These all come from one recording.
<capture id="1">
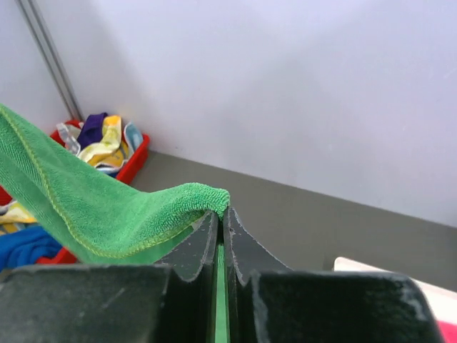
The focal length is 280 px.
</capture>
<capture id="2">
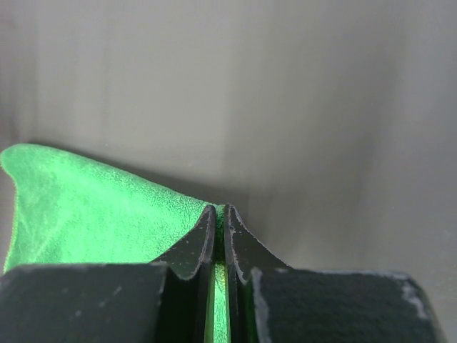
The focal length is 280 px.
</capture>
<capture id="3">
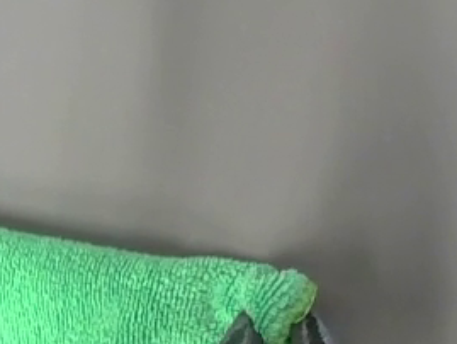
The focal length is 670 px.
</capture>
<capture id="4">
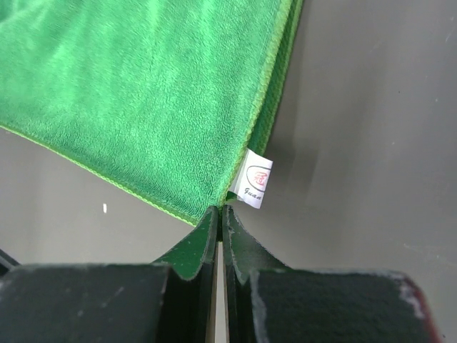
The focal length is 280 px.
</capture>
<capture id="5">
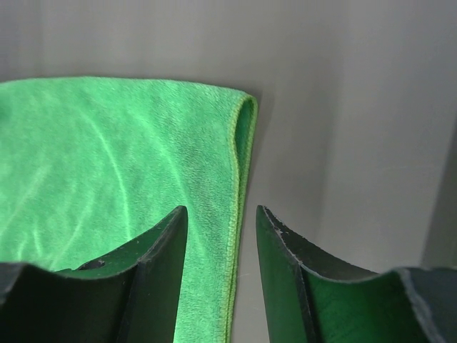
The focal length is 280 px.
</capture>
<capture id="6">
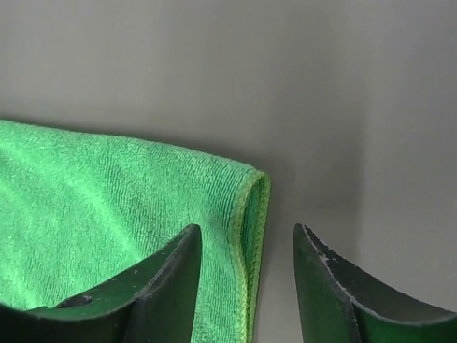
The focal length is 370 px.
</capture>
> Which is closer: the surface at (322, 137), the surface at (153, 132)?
The surface at (322, 137)
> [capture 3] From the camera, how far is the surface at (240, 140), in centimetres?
15.1 centimeters
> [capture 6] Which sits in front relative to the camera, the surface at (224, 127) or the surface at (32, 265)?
The surface at (224, 127)
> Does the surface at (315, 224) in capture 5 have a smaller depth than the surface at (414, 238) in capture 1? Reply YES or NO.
YES
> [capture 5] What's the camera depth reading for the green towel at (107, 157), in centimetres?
23.0 centimeters
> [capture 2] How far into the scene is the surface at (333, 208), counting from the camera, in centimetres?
14.6 centimeters
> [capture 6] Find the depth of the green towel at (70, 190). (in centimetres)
19.5 centimeters
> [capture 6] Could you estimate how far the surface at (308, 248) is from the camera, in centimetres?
11.1 centimeters
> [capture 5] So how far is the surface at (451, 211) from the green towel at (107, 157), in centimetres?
23.6 centimeters
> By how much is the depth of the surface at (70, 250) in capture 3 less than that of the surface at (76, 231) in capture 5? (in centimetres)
9.2 centimeters
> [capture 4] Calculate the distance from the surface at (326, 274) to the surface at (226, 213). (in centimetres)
9.4 centimeters
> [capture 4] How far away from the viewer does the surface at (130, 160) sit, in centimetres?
18.9 centimeters
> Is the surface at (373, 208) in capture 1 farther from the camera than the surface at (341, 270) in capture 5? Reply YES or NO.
YES
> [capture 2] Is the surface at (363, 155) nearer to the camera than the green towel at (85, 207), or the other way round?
The surface at (363, 155)
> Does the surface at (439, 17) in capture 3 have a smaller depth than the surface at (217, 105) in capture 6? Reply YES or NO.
YES
